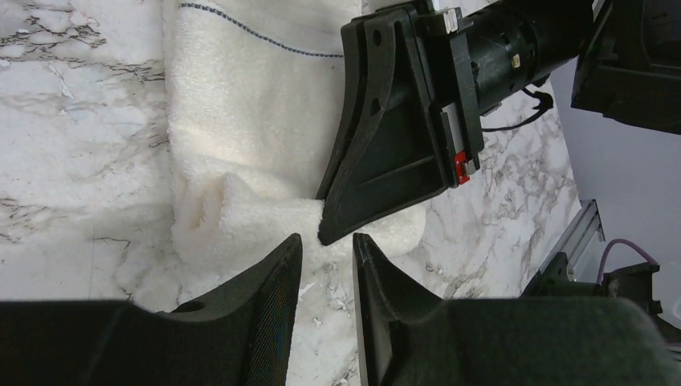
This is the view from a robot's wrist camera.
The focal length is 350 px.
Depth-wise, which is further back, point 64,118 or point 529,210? Point 529,210.
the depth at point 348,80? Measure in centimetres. 20.2 cm.
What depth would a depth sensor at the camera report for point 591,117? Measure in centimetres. 62.3 cm.
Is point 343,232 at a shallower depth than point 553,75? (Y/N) Y.
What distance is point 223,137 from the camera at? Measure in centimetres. 19.4 cm.
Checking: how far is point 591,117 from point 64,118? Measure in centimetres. 74.8 cm.
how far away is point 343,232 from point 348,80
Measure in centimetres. 8.9 cm.
